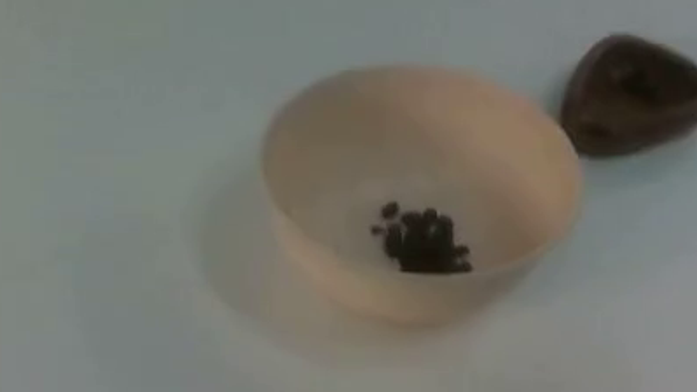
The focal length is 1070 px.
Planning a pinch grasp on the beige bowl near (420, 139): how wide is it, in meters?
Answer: 0.139 m
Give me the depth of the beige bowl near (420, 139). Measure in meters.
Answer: 0.554 m
